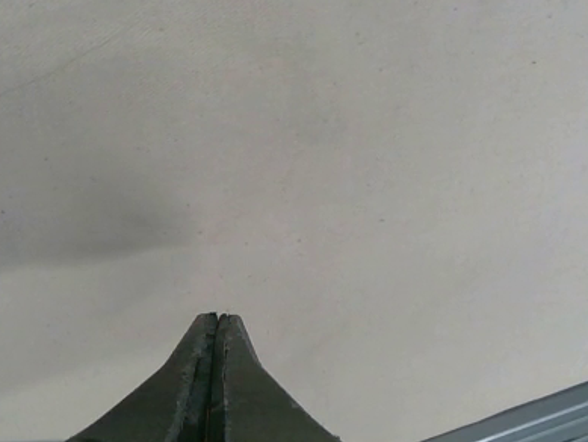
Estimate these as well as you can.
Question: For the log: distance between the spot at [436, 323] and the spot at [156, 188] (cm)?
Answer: 13.5 centimetres

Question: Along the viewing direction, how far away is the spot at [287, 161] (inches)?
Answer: 6.5 inches

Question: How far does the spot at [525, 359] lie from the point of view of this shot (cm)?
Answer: 28.5 centimetres

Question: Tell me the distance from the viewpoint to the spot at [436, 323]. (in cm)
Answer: 23.9 centimetres

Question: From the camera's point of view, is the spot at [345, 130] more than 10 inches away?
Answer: No

